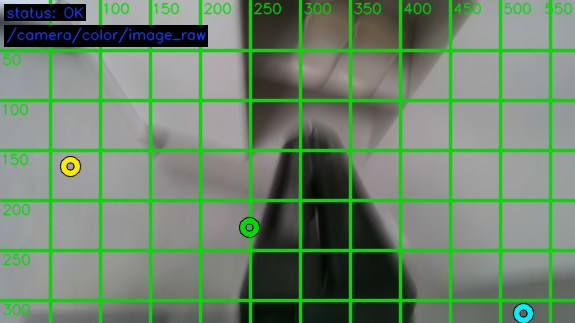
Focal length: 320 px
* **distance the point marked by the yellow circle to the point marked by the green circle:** 495 mm
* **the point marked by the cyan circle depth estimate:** 759 mm
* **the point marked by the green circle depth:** 753 mm
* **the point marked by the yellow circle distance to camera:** 807 mm
